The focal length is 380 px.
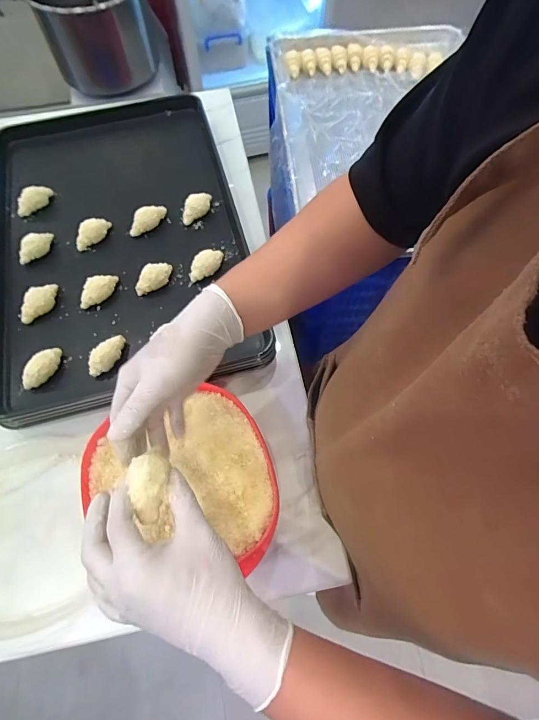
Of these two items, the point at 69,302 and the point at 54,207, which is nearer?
the point at 69,302

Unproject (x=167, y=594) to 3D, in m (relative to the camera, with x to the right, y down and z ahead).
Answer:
(-0.069, 0.158, 0.253)

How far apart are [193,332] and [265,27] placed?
2.150 m

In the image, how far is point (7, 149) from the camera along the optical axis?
2.473 ft

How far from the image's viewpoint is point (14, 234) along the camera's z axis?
66.8 centimetres

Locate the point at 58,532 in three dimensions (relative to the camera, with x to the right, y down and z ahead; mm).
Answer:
(-273, 223, 485)

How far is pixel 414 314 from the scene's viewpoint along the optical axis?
24.6cm

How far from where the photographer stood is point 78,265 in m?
0.634

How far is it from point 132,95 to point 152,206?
1.400m

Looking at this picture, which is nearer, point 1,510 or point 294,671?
point 294,671

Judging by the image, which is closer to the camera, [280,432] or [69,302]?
[280,432]

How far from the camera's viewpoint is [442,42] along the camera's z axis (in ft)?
2.723

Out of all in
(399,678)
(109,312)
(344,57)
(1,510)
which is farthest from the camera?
(344,57)

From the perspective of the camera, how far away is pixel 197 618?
25.2 cm

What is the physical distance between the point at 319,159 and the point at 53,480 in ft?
2.181

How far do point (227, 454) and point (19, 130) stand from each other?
79.7 cm

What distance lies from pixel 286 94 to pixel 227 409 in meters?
0.625

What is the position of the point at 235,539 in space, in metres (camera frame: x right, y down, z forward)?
(-0.037, 0.196, 0.410)

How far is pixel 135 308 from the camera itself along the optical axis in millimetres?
599

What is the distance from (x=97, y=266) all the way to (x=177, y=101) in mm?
415

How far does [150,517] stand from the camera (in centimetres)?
30.2

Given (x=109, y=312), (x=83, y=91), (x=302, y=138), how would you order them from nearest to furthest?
1. (x=109, y=312)
2. (x=302, y=138)
3. (x=83, y=91)

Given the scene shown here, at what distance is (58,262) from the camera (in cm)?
63.3
